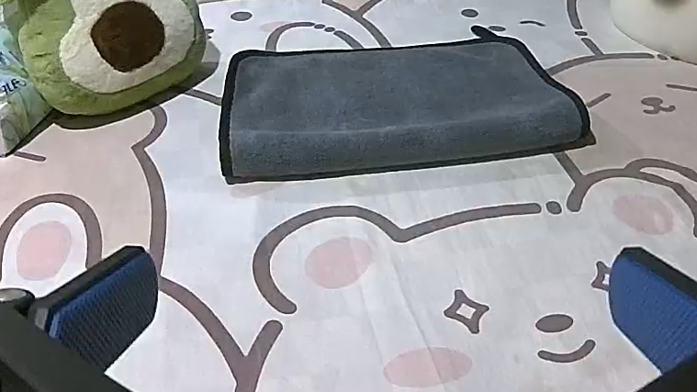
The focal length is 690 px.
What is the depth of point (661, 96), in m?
0.628
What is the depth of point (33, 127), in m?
0.553
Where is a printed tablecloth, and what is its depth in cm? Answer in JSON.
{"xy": [386, 232], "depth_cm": 46.9}
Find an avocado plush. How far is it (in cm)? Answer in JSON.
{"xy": [100, 15], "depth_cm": 55.7}
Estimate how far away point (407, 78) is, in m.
0.631
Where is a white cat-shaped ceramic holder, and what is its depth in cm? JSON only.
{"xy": [682, 12], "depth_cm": 66.4}
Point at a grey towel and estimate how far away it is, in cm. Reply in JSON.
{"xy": [399, 106], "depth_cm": 58.2}
